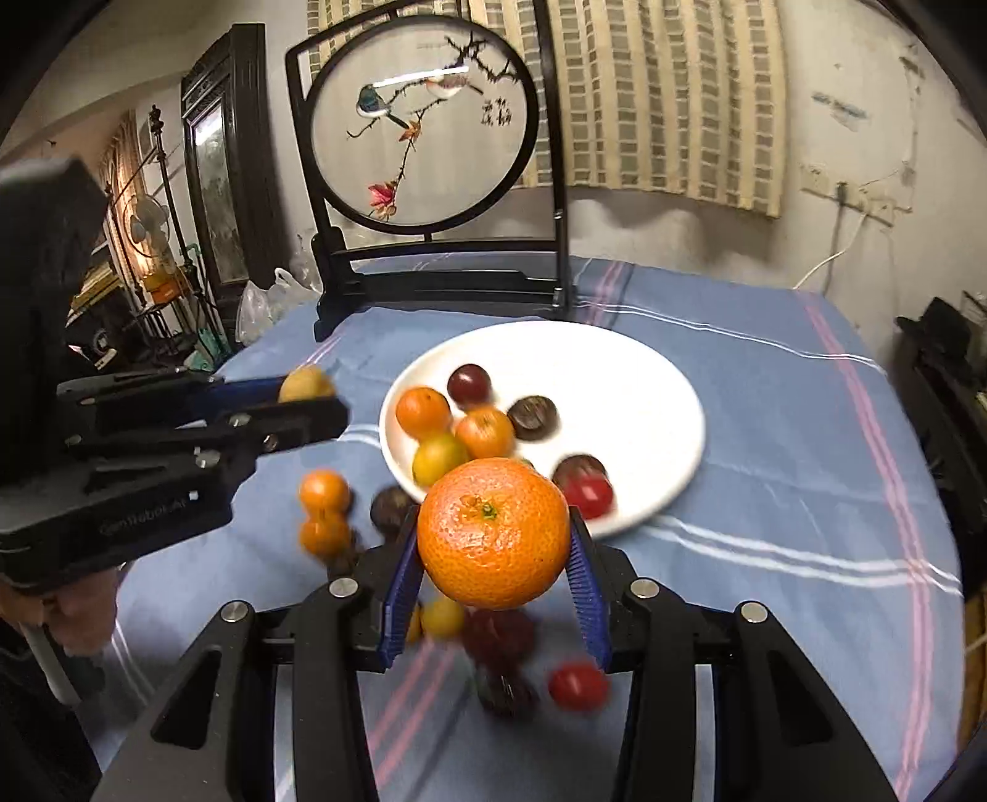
- If someone meant to list the orange at (491,522) and the yellow fruit at (306,382) from right to left but mistakenly went left to right, which would they name first, the yellow fruit at (306,382) or the orange at (491,522)?
A: the orange
B: the yellow fruit
- B
- Sorting items by how far they are from the camera, closest first, does the orange at (491,522) come after the yellow fruit at (306,382)?
A: no
B: yes
- A
- If this were one lens of a stereo pair, which would show the smaller disparity between left and right images: the orange at (491,522) or the yellow fruit at (306,382)?
A: the orange
B: the yellow fruit
- B
- Nudge the yellow fruit at (306,382) a little leftward in the picture: are the orange at (491,522) and the yellow fruit at (306,382) then further apart or closer together?
A: closer together
B: further apart
- B
